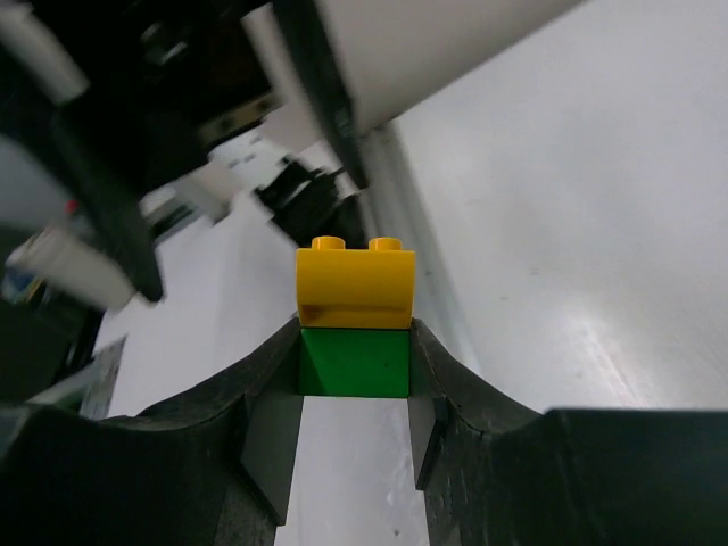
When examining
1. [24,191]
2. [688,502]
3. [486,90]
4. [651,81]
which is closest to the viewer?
[688,502]

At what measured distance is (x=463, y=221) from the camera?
52.8 cm

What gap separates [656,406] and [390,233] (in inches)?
13.92

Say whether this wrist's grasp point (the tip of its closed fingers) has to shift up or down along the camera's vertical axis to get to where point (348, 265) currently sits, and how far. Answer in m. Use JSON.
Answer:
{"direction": "up", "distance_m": 0.020}

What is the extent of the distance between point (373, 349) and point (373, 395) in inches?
0.51

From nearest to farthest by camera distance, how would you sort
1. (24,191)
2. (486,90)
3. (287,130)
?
1. (486,90)
2. (287,130)
3. (24,191)

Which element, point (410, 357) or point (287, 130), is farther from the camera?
point (287, 130)

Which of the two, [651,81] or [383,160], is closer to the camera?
[651,81]

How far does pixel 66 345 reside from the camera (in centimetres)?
197.6

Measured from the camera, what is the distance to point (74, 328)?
8.304 feet

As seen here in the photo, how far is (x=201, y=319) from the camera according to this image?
0.703 meters

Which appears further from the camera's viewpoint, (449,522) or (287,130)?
(287,130)

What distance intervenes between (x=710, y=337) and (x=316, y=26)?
0.353 m

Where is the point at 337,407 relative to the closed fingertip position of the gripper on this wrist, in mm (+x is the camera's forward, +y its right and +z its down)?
(328, -34, 128)

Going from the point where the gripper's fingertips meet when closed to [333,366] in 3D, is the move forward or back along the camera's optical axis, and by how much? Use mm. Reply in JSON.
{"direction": "back", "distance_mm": 22}

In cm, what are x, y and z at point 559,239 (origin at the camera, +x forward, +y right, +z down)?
(44.7, 18.6, -3.1)

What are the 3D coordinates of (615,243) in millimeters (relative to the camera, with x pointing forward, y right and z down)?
(413, 225, -24)

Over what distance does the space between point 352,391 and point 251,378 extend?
0.138 ft

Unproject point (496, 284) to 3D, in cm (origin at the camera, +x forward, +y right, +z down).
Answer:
(45.7, 12.5, 1.5)

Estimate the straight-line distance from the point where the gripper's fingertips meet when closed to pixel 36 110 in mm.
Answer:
133

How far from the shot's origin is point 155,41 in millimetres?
184

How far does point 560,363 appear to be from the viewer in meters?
0.382

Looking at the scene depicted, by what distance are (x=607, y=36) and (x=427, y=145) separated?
267mm

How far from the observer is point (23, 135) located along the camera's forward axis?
152 millimetres

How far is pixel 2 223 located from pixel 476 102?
2.857 meters

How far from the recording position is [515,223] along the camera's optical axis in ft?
1.595

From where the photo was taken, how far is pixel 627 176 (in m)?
0.445
